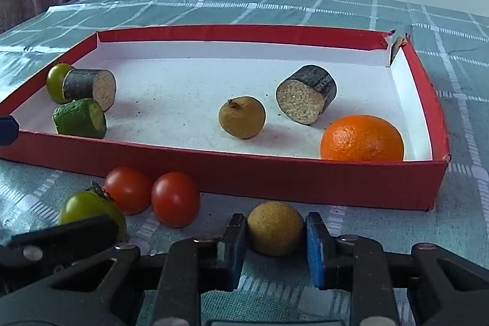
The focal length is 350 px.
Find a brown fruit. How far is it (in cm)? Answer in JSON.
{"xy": [243, 115], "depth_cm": 22.2}
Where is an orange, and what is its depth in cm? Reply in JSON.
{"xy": [363, 138], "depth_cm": 17.4}
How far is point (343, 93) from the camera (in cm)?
28.2
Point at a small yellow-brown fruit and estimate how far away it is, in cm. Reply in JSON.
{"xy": [274, 223], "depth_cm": 13.6}
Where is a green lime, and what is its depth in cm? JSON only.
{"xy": [55, 80], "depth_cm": 26.3}
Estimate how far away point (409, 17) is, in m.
0.50
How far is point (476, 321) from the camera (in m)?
0.05
